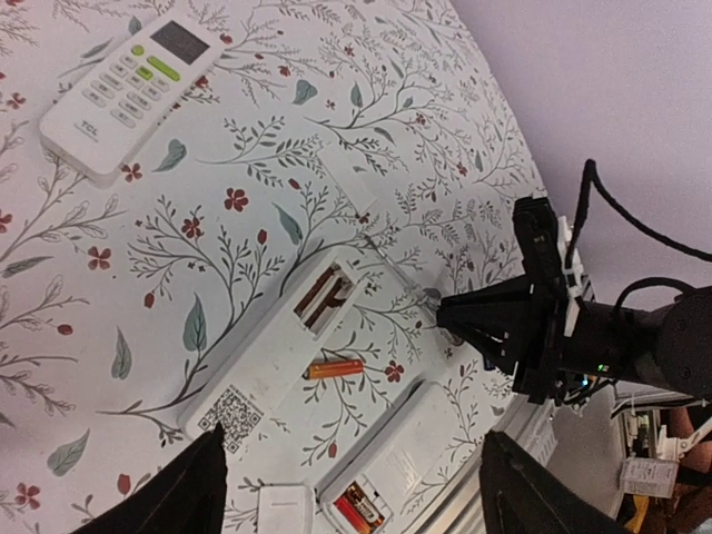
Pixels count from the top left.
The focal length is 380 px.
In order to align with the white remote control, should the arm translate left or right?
Left.

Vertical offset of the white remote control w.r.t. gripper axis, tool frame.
Up by 8.7 cm.

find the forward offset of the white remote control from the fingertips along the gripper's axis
Roughly 12.7 cm.

